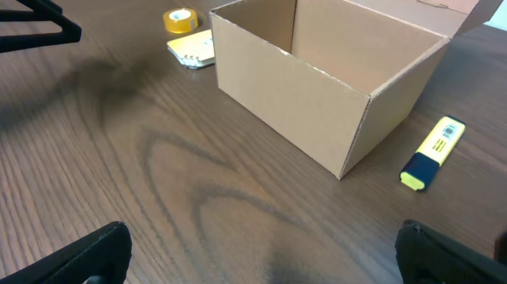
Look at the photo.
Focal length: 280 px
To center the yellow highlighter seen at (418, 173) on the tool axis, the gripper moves 14.5 cm right and 5.9 cm down.
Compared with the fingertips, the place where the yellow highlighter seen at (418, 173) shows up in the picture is higher.
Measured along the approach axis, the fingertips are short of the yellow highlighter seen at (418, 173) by 14.7 cm.
